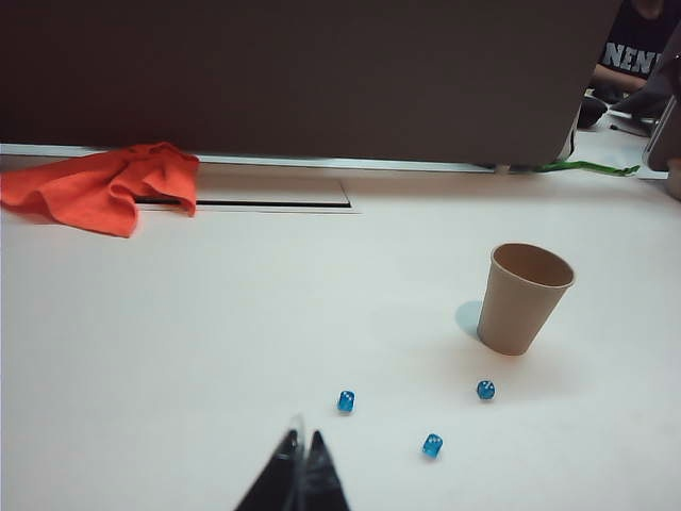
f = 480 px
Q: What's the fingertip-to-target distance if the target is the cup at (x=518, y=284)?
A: approximately 37.6 centimeters
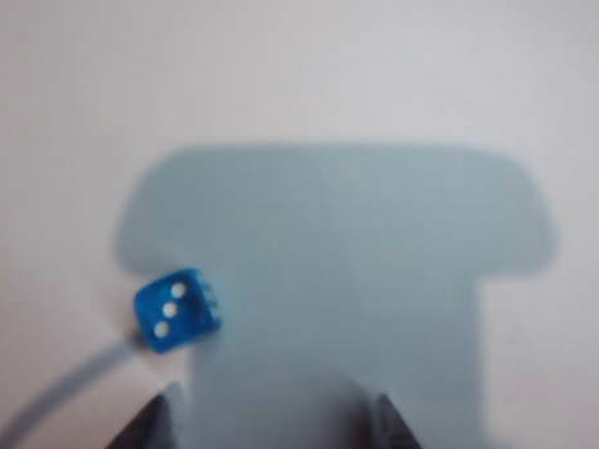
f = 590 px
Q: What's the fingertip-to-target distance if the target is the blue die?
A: approximately 2.2 centimeters
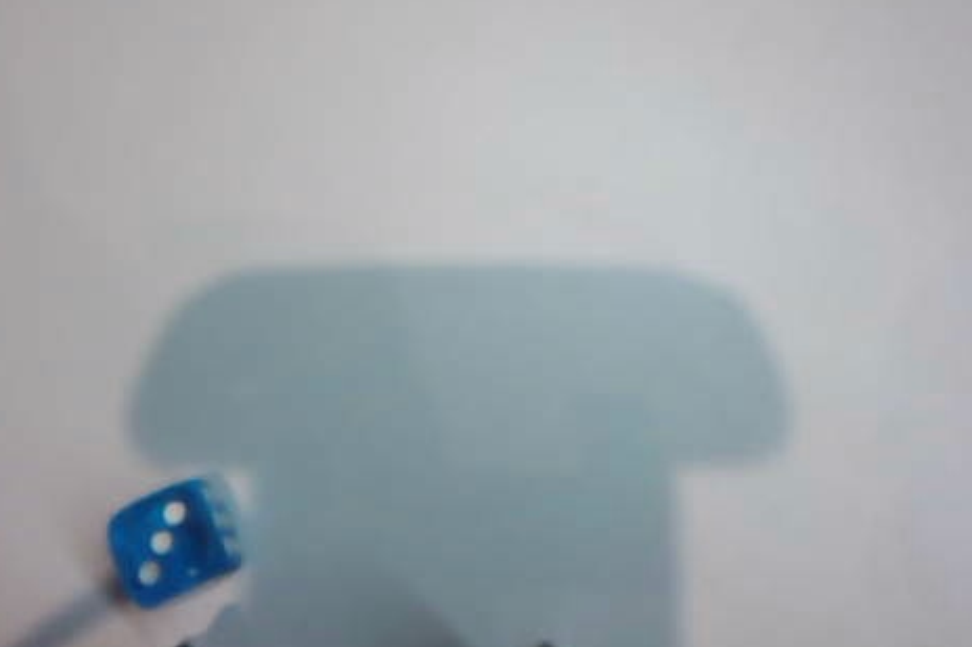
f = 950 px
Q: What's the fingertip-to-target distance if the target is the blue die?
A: approximately 2.8 centimeters
